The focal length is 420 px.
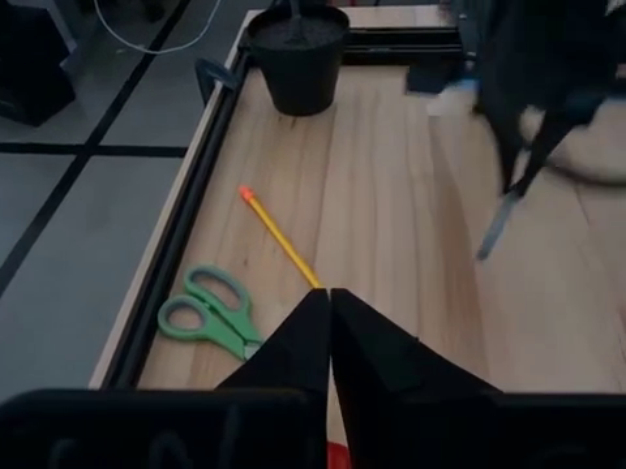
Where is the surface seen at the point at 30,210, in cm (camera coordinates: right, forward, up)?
(-113.4, 164.0, 9.7)

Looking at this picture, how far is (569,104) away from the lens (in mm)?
241

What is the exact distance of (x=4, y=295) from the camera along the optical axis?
4.570 ft

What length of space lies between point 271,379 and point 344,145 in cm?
46.1

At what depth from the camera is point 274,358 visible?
0.068 metres

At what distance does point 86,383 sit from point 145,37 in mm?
2162

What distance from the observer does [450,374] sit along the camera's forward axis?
0.064 meters

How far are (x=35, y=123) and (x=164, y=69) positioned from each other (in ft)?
2.329

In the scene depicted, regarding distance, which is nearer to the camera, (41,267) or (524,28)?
(524,28)

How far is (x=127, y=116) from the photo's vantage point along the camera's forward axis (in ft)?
6.608

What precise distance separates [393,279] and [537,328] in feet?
0.400

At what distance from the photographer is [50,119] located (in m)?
2.037

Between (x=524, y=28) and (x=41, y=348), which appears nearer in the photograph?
(x=524, y=28)

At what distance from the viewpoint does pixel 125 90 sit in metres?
2.166

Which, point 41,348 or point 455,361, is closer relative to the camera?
point 455,361

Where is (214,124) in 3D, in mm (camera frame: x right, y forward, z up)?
(-122, 517, 136)

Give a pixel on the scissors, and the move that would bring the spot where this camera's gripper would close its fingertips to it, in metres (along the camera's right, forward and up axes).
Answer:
(206,313), offset (-0.097, 0.248, -0.047)

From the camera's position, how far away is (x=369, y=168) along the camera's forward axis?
47.5 cm
